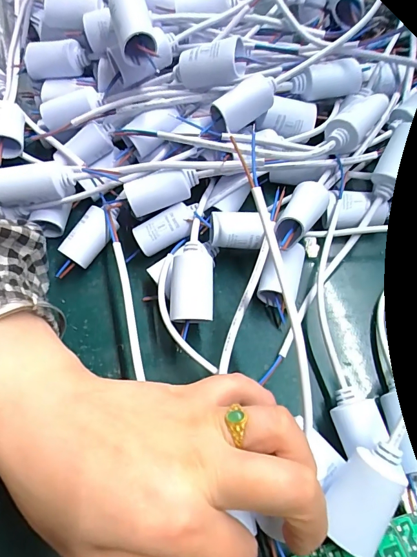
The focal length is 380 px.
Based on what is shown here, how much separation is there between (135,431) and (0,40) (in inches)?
15.16

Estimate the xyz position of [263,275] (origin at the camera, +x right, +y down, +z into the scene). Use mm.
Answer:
(38, -2, 258)

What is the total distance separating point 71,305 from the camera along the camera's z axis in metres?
0.28

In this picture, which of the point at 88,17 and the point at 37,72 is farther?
the point at 37,72

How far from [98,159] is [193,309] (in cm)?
15.6

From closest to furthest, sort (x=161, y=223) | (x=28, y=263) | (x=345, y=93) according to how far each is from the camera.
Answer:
(x=28, y=263) < (x=161, y=223) < (x=345, y=93)

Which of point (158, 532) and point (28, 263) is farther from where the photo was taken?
point (28, 263)

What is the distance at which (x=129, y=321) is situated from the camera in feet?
0.88

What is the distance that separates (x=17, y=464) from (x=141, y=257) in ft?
0.53

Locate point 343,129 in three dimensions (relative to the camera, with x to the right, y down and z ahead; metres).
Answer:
(0.092, -0.102, 0.258)

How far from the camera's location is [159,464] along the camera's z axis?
5.97 inches

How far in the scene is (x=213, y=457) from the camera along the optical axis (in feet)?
0.52

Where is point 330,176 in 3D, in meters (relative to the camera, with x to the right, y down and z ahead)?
(0.090, -0.075, 0.278)

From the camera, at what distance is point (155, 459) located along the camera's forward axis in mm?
153

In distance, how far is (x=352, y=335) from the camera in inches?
10.15

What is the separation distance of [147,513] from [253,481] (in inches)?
1.67

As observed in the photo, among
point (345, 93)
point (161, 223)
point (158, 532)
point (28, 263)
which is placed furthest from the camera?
point (345, 93)

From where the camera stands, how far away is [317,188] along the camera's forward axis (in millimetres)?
255

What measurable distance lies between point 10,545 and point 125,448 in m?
0.13

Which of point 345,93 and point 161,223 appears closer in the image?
point 161,223

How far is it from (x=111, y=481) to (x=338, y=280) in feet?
0.66

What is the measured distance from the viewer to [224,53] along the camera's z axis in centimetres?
24.7

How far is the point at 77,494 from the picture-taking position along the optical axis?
5.77 inches
